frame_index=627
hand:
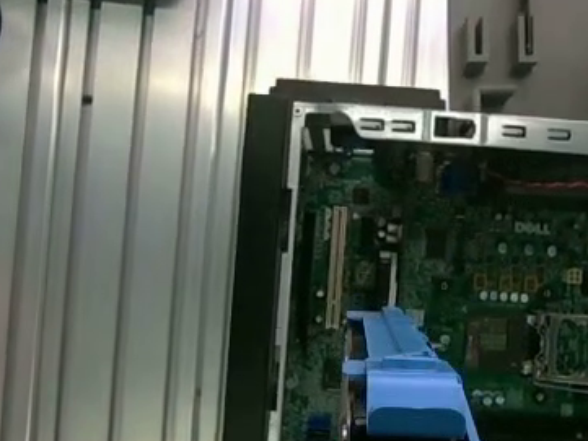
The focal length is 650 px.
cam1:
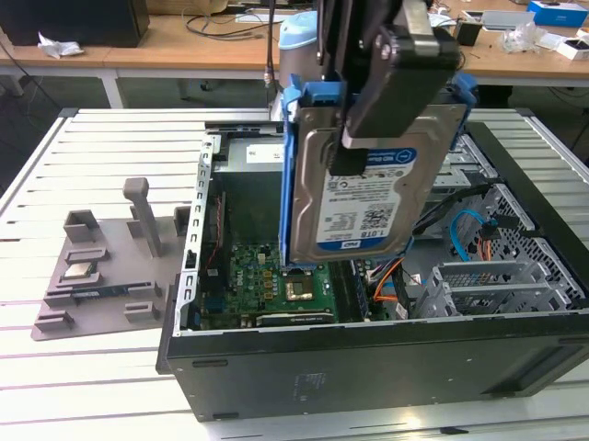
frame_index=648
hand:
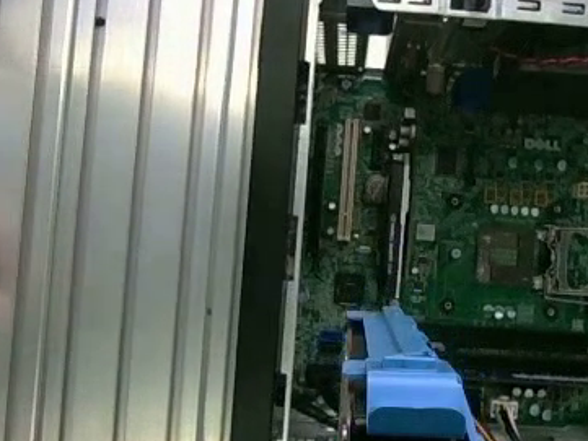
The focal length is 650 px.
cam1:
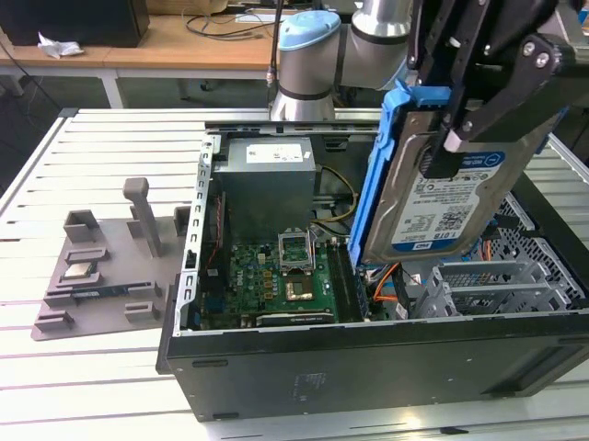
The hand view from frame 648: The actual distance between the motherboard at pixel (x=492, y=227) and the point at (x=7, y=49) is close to 38.7 centimeters.
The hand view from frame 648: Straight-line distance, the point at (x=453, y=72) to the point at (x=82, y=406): 36.1 centimeters.
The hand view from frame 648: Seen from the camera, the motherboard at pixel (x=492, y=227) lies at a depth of 45.5 centimeters.
